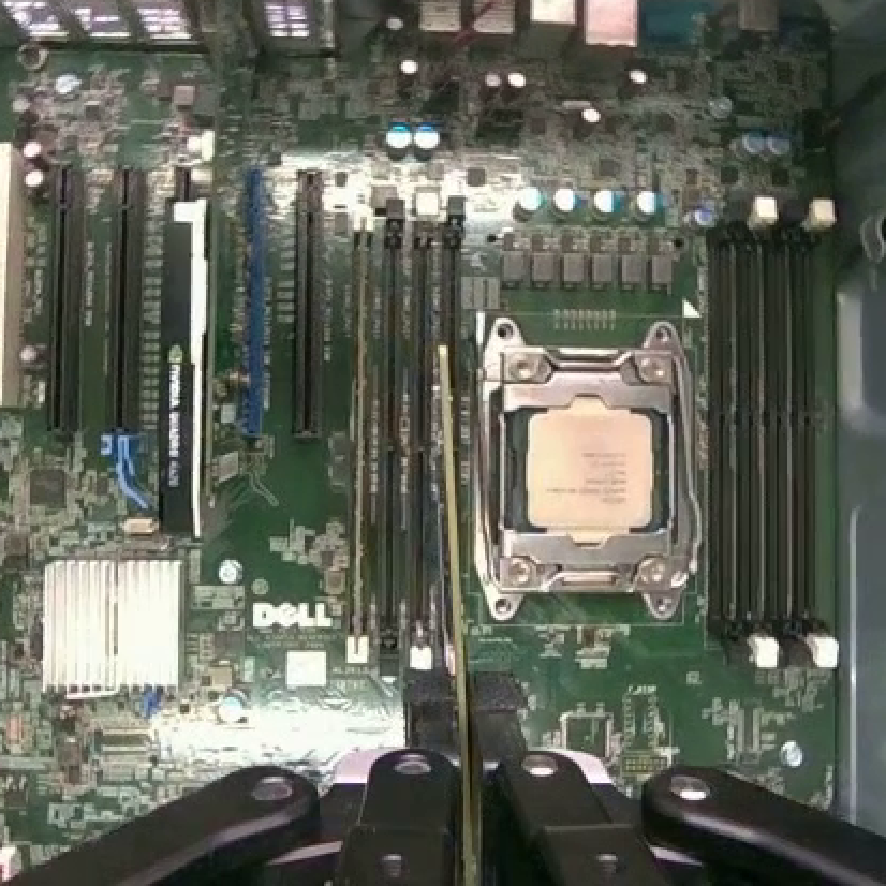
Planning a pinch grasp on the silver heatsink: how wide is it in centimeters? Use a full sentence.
A gripper closing on the silver heatsink needs an opening of about 4.4 cm.

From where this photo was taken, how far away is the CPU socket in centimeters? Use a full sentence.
Judging by eye, the CPU socket is 28.9 cm from the camera.

